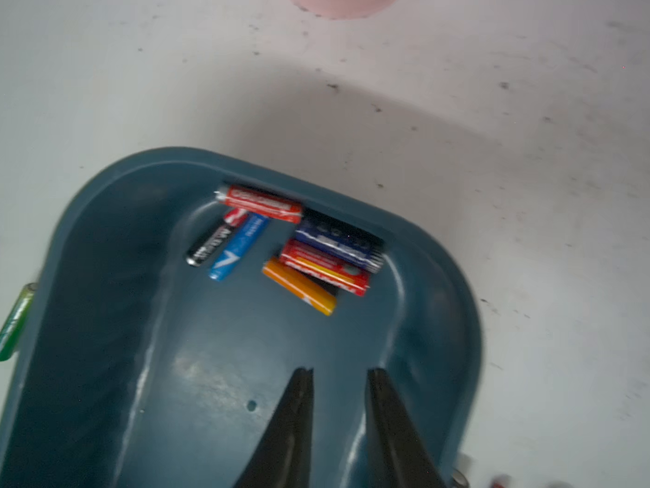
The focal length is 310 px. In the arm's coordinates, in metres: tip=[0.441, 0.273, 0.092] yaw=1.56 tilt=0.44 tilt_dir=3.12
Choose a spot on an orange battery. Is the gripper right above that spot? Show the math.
Orange battery: pixel (299, 290)
Spot straight below the gripper: (331, 306)
Offset right in the picture ≈ -0.017 m
Offset up in the picture ≈ 0.008 m
Picture right, in the arm's axes = (cos(yaw), sin(yaw)) = (cos(1.56), sin(1.56)) = (0.011, 1.000)
Picture up, in the arm's axes = (-sin(yaw), cos(yaw)) = (-1.000, 0.011)
Move = offset right * picture right + offset up * picture up = -0.017 * (0.011, 1.000) + 0.008 * (-1.000, 0.011) = (-0.008, -0.017) m
Goal = tip + move = (0.441, 0.273) + (-0.008, -0.017) = (0.433, 0.256) m
Length of the move = sqrt((-0.008)^2 + (-0.017)^2) = 0.019 m
Lined up (within 0.02 m)? 0.019 < 0.02, so yes
